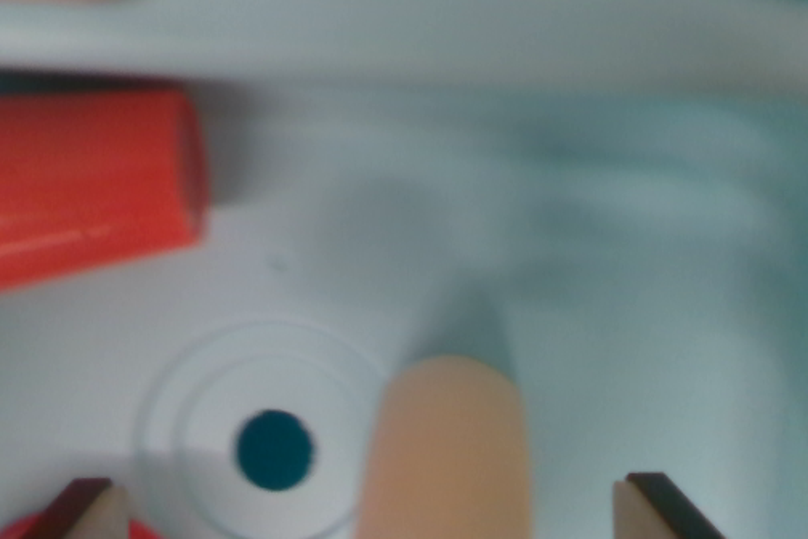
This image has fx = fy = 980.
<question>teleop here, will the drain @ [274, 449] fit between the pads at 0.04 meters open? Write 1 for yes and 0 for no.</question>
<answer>1</answer>
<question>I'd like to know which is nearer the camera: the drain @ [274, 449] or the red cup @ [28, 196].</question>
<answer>The red cup.</answer>
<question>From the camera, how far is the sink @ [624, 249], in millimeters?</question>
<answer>Roughly 201 millimeters from the viewpoint.</answer>
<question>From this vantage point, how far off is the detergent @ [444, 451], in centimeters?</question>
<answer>It's roughly 16.0 centimeters from the lens.</answer>
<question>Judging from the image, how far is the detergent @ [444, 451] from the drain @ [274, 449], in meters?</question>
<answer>I get 0.064 meters.</answer>
